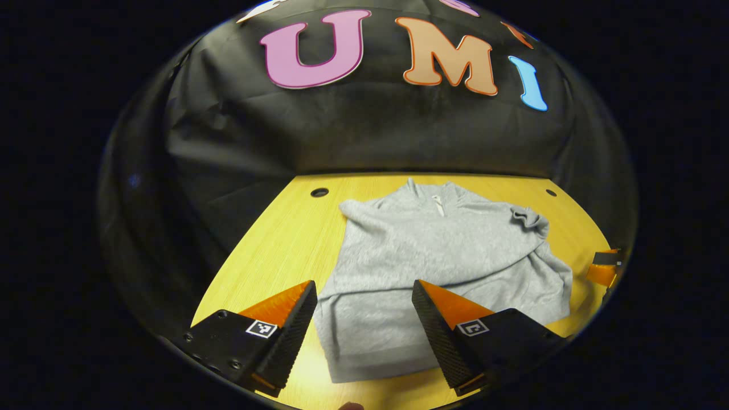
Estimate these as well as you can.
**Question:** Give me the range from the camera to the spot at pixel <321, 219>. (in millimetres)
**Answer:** 382 mm.

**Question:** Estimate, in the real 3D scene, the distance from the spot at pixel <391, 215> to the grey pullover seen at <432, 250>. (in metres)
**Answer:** 0.156 m.

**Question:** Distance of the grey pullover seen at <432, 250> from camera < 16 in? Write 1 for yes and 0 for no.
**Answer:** 1

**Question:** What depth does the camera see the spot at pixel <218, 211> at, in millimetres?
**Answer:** 502 mm.

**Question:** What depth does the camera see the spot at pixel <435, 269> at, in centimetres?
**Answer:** 20.9 cm.

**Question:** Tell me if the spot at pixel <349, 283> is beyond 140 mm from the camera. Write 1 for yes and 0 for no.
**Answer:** 1

